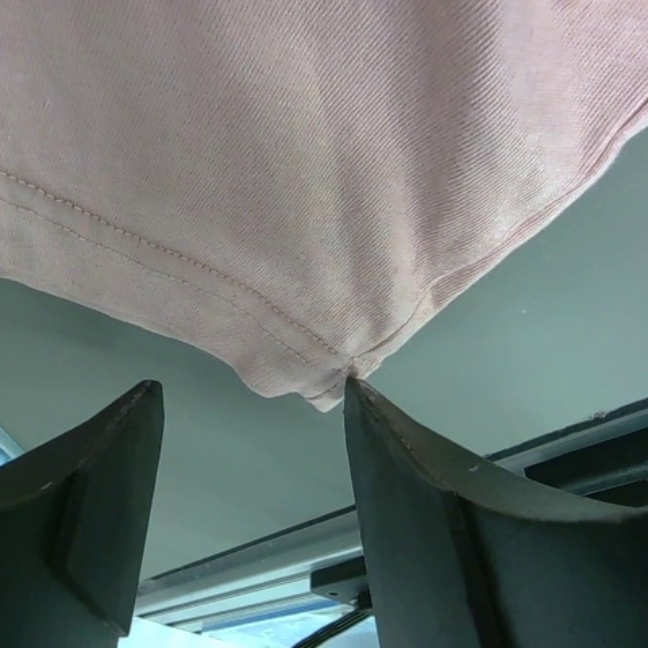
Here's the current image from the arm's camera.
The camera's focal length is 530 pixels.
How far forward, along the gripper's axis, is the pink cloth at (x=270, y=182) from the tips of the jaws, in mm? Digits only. 12
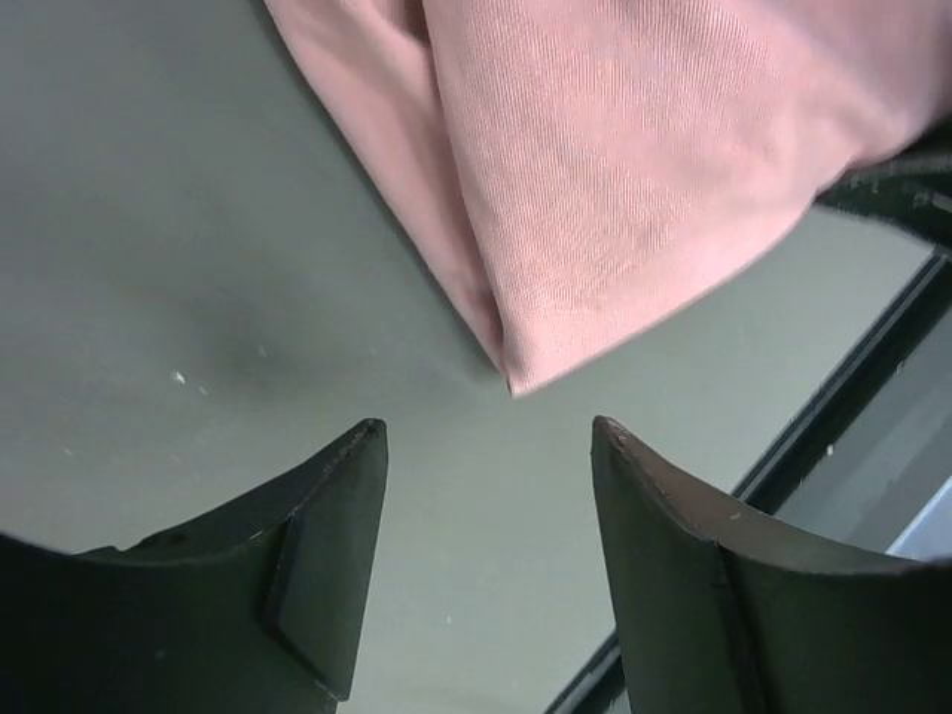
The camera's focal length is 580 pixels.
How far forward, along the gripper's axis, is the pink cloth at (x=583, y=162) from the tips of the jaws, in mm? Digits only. 40
